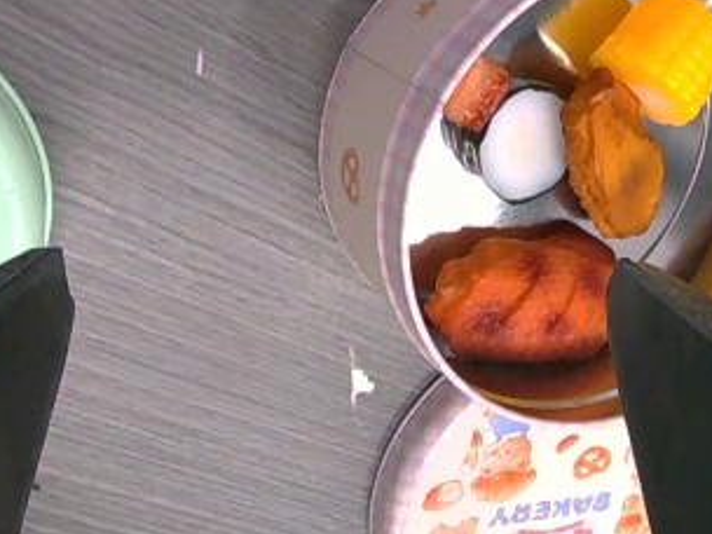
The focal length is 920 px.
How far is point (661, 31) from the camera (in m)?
0.262
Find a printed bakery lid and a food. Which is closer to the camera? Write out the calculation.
Printed bakery lid: at (507, 525), depth ≈ 32.6 cm
Food: at (617, 165), depth ≈ 27.1 cm
Compare the depths: 27.1 < 32.6
Answer: food
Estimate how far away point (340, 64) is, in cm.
26.3
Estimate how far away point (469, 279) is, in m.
0.271
